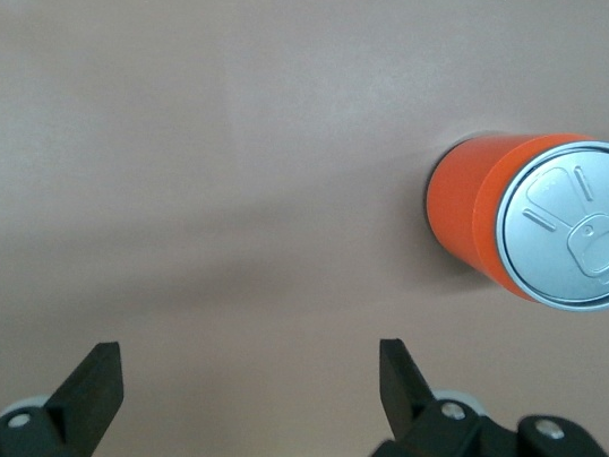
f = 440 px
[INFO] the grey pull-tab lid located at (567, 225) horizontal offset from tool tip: Right: 29cm
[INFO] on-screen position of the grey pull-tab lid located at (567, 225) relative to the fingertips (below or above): Above
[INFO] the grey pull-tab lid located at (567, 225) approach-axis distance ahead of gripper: 26cm
